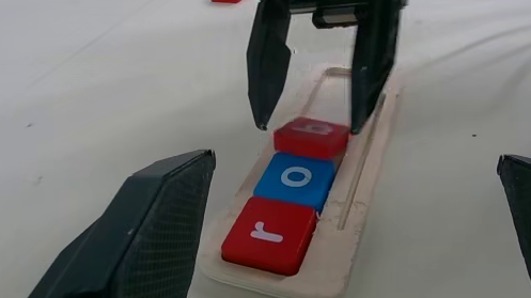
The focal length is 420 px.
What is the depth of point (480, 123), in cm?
22.8
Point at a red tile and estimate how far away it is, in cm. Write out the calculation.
Pixel: (269, 235)
Opposite edges: (233, 225), (308, 244)
Size in pixels = √((308 - 233)² + (244 - 225)²) = 77 px
Actual size ≈ 3.0 cm
Distance from the camera = focal length × actual size / size in pixels = 420 × 3.0 / 77 = 16.4 cm
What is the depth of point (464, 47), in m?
0.308
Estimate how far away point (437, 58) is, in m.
0.289
